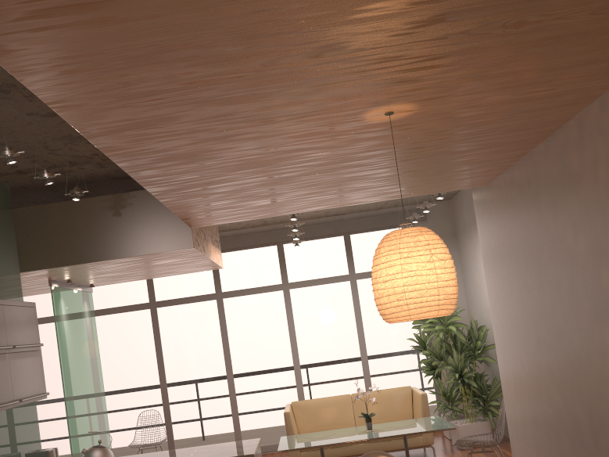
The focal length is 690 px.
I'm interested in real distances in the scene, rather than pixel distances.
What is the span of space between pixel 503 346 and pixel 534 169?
1.90 meters

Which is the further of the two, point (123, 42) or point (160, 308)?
point (160, 308)

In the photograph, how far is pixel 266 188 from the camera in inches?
191

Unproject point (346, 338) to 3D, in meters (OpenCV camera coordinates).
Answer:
(0.63, 1.65, 10.29)

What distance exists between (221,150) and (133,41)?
57.4 inches

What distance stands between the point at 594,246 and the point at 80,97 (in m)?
2.93

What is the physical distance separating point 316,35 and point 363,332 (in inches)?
322

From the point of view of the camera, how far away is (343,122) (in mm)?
3554

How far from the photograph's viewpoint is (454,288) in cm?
327

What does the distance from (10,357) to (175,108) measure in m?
2.63

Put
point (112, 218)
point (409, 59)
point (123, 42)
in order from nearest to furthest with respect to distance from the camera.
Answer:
1. point (123, 42)
2. point (409, 59)
3. point (112, 218)

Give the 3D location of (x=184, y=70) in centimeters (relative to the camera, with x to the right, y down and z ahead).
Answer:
(-44, -58, 259)

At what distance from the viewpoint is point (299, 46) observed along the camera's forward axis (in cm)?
254

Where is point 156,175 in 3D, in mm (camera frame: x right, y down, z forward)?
(-863, -305, 4054)

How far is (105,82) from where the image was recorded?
259 centimetres

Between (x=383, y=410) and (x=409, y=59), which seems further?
(x=383, y=410)

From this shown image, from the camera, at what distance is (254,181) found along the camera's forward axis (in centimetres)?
460

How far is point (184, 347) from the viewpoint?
404 inches

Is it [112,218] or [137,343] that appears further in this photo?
[137,343]

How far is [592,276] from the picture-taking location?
411 cm

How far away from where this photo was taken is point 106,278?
741cm

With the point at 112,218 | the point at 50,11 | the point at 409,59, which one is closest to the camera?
the point at 50,11

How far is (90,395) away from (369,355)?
4.38 metres
